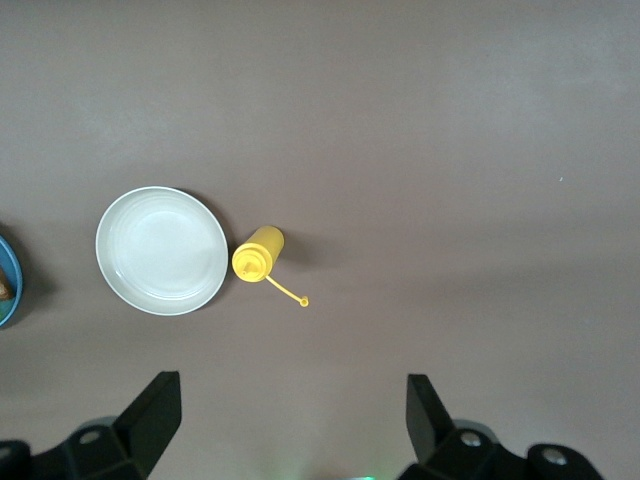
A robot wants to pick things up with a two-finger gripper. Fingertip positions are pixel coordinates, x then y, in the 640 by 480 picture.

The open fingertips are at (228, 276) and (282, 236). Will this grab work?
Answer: Yes

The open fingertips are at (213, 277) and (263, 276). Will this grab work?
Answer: No

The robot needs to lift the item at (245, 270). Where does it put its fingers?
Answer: [[233, 241], [278, 273]]

